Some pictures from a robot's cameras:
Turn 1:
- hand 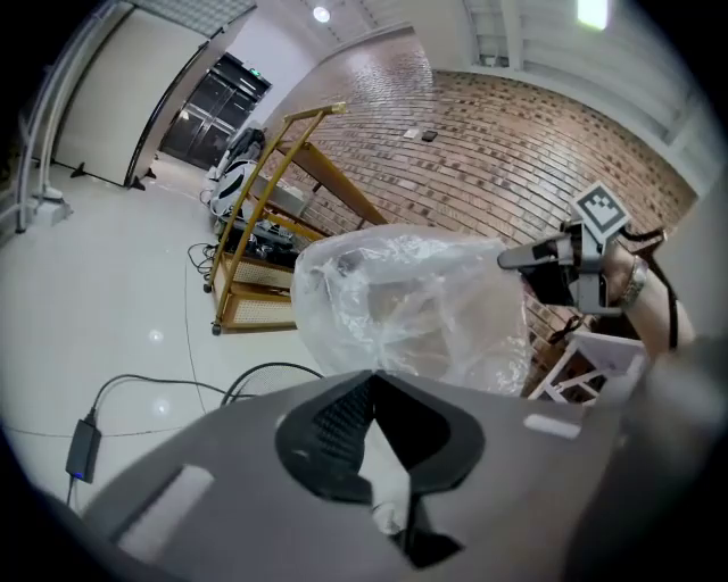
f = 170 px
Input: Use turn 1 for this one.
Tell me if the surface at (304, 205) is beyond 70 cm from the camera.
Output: Yes.
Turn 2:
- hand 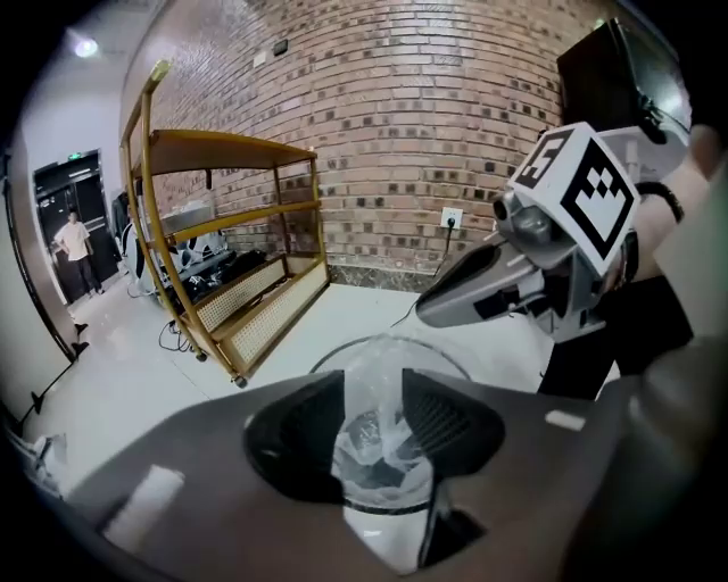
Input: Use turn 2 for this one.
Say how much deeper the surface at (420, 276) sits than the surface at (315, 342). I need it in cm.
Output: That's about 24.4 cm.
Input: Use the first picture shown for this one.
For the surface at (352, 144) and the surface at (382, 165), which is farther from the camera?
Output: I'd go with the surface at (352, 144).
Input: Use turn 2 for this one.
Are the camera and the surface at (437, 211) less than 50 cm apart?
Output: No.
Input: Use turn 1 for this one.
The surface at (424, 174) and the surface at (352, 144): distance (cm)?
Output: Around 83.3 cm.
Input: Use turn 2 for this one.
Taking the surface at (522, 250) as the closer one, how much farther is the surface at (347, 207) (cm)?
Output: 67.9 cm.
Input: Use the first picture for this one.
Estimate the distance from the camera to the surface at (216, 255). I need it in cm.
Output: It's about 54.4 cm away.
